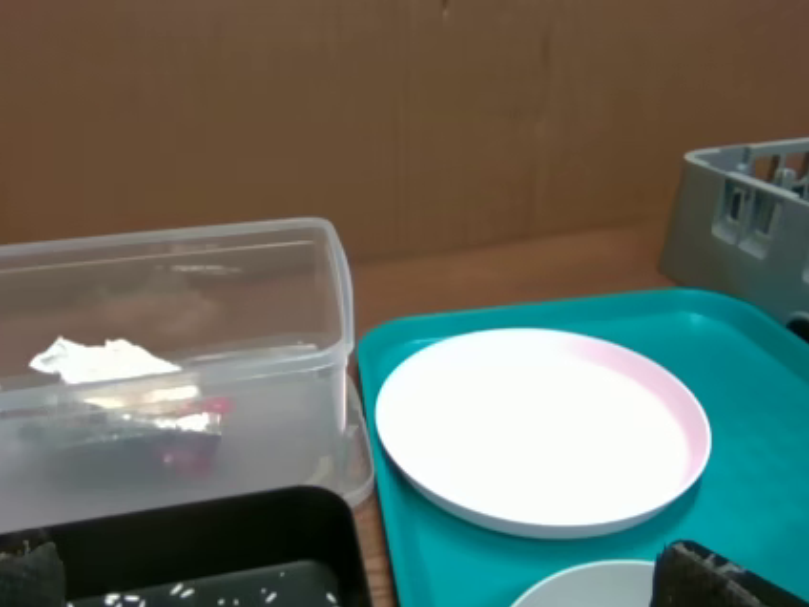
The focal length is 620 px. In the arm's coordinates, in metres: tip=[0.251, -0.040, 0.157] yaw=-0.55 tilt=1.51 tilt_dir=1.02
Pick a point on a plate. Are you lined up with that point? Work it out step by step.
Plate: pixel (542, 430)
Going straight down, the gripper lands: below the image
Gap right in the image ≈ 0.101 m
Gap up in the image ≈ 0.232 m
Image right, in the arm's axes = (cos(yaw), sin(yaw)) = (cos(-0.55), sin(-0.55)) = (0.853, -0.523)
Image up, in the arm's axes = (-sin(yaw), cos(yaw)) = (0.523, 0.853)
Move = gap right × image right + gap up × image up = 0.101 × (0.853, -0.523) + 0.232 × (0.523, 0.853) = (0.207, 0.145) m
Goal = tip + move = (0.251, -0.040) + (0.207, 0.145) = (0.458, 0.105) m
Distance to move = √(0.207² + 0.145²) = 0.253 m
Lined up (within 0.02 m)? 0.253 ≥ 0.02, so no
